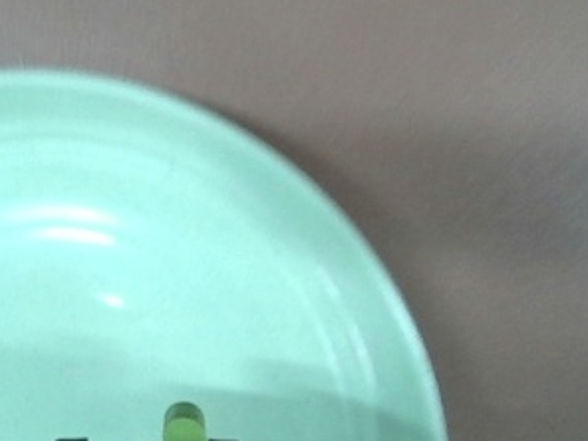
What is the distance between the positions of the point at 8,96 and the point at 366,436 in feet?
0.403

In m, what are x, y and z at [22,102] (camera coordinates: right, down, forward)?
(-0.066, -0.029, 0.180)

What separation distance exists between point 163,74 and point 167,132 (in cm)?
2.5

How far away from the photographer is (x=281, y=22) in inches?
7.87

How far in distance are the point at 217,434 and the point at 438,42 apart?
4.61 inches

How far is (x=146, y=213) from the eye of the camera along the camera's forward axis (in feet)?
0.647

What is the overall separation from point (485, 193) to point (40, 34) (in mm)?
124

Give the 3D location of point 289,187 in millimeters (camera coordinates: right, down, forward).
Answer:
(-2, -8, 180)

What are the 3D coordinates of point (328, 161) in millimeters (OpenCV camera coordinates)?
(8, -15, 204)

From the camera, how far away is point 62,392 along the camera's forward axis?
204 mm

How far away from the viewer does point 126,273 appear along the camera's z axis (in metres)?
0.200

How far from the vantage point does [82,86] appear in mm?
174

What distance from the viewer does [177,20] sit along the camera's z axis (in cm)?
19.9

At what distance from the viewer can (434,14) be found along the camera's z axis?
20.1 centimetres

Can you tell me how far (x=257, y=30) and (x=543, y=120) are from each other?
7.6 centimetres

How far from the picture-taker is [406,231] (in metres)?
0.206

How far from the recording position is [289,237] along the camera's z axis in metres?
0.190

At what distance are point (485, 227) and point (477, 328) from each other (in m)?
0.027
